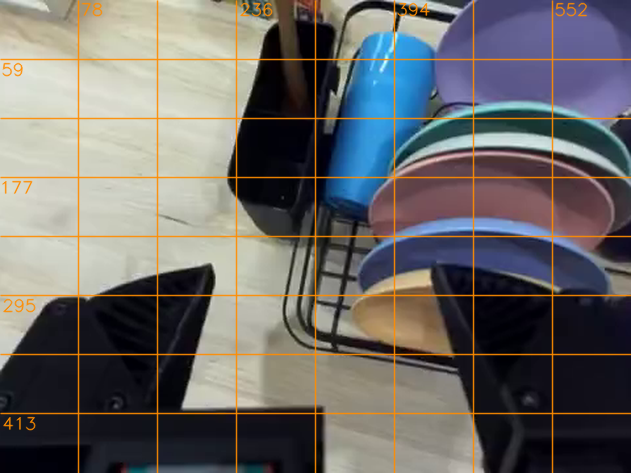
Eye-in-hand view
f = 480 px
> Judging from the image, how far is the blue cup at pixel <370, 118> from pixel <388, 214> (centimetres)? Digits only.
8.1
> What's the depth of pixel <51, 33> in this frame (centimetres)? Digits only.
51.1
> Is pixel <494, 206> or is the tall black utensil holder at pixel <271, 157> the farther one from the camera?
tall black utensil holder at pixel <271, 157>
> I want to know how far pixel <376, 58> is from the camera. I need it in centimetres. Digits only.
40.4
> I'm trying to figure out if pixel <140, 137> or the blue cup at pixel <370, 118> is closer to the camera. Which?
blue cup at pixel <370, 118>
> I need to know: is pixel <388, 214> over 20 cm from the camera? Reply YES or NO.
YES
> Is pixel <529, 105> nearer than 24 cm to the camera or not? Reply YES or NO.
NO
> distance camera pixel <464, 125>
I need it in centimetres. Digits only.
32.2
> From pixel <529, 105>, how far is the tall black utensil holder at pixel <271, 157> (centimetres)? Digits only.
22.4
